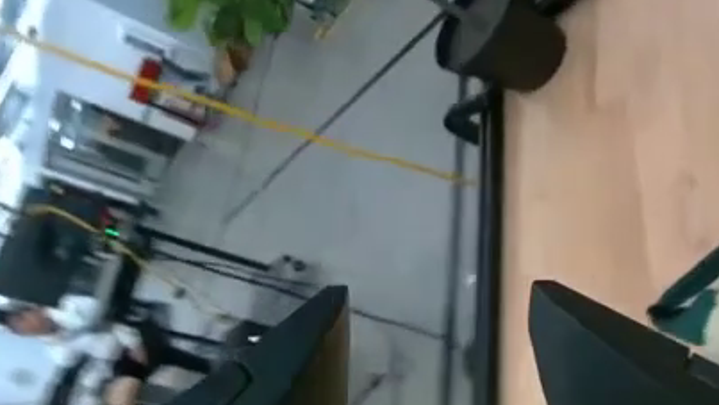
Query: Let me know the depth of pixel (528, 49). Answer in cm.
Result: 57.8 cm.
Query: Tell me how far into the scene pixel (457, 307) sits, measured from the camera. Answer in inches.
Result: It's roughly 78.8 in from the lens.
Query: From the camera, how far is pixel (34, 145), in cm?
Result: I'd estimate 469.3 cm.
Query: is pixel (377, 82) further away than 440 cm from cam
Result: No.
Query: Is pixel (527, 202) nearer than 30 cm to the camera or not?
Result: No.
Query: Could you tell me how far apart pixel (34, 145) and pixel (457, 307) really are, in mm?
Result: Looks like 4069 mm.
